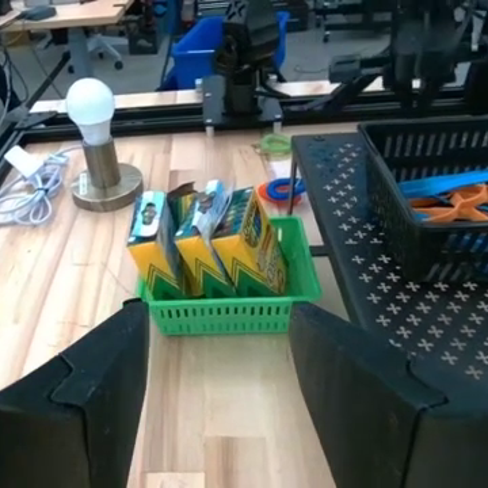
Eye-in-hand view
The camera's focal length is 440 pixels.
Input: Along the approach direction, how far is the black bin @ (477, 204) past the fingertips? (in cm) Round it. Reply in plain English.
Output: The black bin @ (477, 204) lies ahead of the gripper tips, along the gripper axis, by 17 cm.
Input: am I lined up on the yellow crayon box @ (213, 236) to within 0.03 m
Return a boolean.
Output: false
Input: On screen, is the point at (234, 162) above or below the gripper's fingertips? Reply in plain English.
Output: The point at (234, 162) appears above the gripper's fingertips in the photo.
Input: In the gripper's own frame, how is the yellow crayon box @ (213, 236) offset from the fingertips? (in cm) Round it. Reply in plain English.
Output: The fingertips will meet the yellow crayon box @ (213, 236) after a gripper-frame move of 1 cm right, 6 cm down and 25 cm forward.
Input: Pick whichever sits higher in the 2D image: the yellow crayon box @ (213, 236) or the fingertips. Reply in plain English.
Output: In the 2D image, the yellow crayon box @ (213, 236) appears higher than the fingertips.
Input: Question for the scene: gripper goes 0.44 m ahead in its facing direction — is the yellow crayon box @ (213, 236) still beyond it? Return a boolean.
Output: false
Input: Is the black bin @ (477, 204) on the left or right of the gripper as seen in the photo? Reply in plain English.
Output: Relative to the gripper, the black bin @ (477, 204) is on the right.
